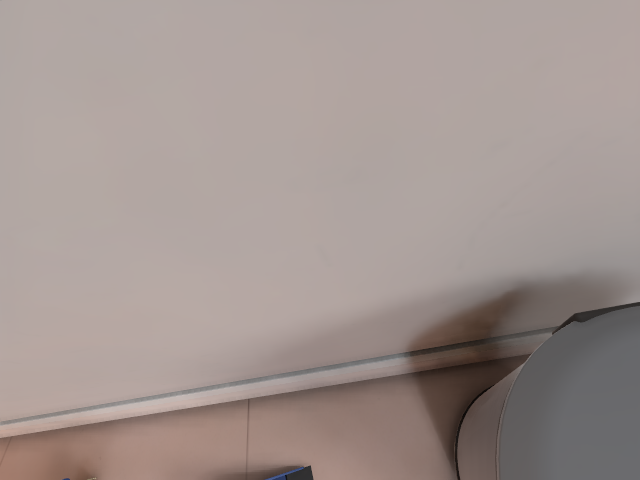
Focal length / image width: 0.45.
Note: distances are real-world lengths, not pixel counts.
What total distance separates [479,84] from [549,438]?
19.5cm

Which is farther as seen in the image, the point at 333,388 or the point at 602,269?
the point at 333,388

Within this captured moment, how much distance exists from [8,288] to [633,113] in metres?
0.376

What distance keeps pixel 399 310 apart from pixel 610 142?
0.216 metres

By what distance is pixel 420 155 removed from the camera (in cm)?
14.6

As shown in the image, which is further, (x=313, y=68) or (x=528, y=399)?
(x=528, y=399)

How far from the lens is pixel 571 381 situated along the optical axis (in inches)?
7.19

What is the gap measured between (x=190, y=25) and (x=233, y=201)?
8.1cm

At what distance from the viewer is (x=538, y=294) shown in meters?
0.320

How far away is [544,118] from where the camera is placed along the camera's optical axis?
0.446 feet

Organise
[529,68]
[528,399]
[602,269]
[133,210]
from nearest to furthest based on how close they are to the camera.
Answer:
1. [529,68]
2. [133,210]
3. [528,399]
4. [602,269]

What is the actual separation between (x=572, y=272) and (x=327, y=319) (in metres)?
0.236

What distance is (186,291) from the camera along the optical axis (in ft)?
0.777

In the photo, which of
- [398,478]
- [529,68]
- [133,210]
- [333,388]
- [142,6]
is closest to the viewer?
[142,6]

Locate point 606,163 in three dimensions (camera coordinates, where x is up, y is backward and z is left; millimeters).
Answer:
(42, -164, -156)

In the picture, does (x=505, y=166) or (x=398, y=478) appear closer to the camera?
(x=505, y=166)

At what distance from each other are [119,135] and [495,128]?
16.2 cm

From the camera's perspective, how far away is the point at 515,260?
24.9 cm

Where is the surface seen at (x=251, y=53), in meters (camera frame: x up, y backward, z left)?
(0.063, -0.102, 0.023)

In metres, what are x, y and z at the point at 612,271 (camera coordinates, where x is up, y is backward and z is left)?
(-0.030, -0.288, -0.279)

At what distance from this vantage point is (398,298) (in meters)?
0.291

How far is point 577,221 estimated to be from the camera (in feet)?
0.687

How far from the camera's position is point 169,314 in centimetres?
26.9
